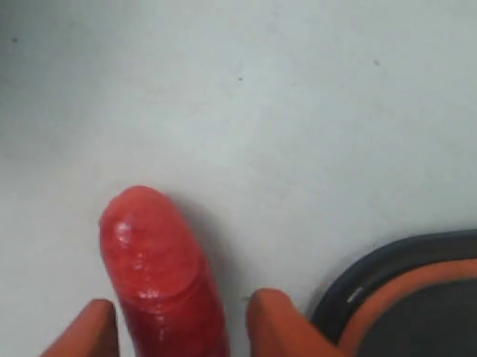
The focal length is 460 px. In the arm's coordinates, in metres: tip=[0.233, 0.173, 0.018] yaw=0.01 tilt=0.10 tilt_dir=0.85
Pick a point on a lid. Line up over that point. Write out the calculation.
Lid: pixel (420, 347)
Going straight down, the gripper lands at: (188, 333)
Gap right in the picture ≈ 0.086 m
Gap up in the picture ≈ -0.027 m
Picture right, in the arm's axes = (cos(yaw), sin(yaw)) = (cos(0.01), sin(0.01)) = (1.000, 0.010)
Picture up, in the arm's axes = (-sin(yaw), cos(yaw)) = (-0.010, 1.000)
Move = gap right * picture right + gap up * picture up = 0.086 * (1.000, 0.010) + (-0.027) * (-0.010, 1.000) = (0.086, -0.026) m
Target = tip + move = (0.233, 0.173) + (0.086, -0.026) = (0.319, 0.147) m
Length of the move = sqrt(0.086^2 + (-0.026)^2) = 0.090 m
Already lined up (within 0.02 m)? 0.090 >= 0.02, so no
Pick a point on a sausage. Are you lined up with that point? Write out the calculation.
Sausage: pixel (151, 255)
Going straight down, the gripper lands at: (188, 333)
Gap right in the picture ≈ -0.010 m
Gap up in the picture ≈ 0.021 m
Picture right, in the arm's axes = (cos(yaw), sin(yaw)) = (cos(0.01), sin(0.01)) = (1.000, 0.010)
Picture up, in the arm's axes = (-sin(yaw), cos(yaw)) = (-0.010, 1.000)
Move = gap right * picture right + gap up * picture up = -0.010 * (1.000, 0.010) + 0.021 * (-0.010, 1.000) = (-0.010, 0.021) m
Target = tip + move = (0.233, 0.173) + (-0.010, 0.021) = (0.223, 0.194) m
Length of the move = sqrt((-0.010)^2 + 0.021^2) = 0.023 m
Lined up (within 0.02 m)? 0.023 >= 0.02, so no
